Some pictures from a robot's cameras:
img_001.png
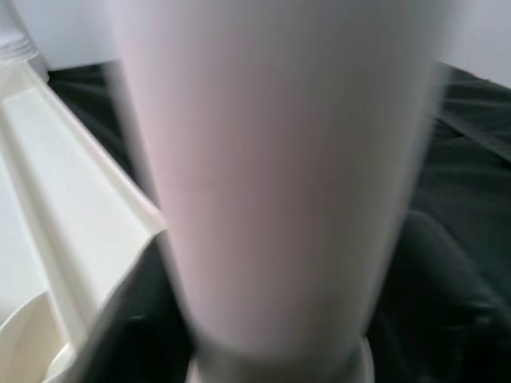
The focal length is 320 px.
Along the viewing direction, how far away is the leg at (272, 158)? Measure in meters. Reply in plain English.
The leg at (272, 158) sits about 0.053m away.
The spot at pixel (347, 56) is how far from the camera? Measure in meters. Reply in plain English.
I'd estimate 0.047m.
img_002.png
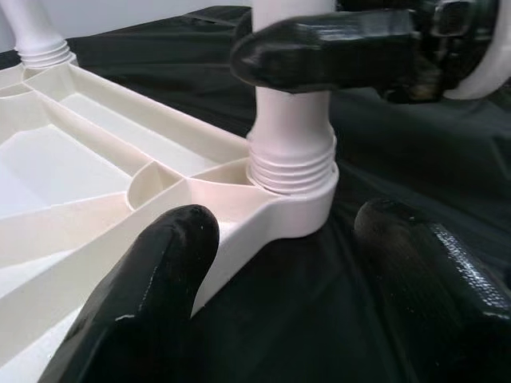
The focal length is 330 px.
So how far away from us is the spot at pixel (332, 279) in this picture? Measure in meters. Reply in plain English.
0.177m.
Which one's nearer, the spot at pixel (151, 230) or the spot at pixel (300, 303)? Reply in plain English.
The spot at pixel (151, 230) is nearer.
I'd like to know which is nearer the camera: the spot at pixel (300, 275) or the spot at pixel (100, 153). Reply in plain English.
Should be the spot at pixel (300, 275).
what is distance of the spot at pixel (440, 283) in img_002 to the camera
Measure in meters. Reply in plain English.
Maybe 0.061m.
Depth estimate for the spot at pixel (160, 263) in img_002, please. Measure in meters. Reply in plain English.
0.064m or so.
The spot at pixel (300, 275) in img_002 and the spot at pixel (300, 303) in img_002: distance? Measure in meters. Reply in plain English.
0.016m or so.
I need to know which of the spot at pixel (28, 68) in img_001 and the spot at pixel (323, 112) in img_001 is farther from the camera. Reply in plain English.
I'd go with the spot at pixel (28, 68) in img_001.
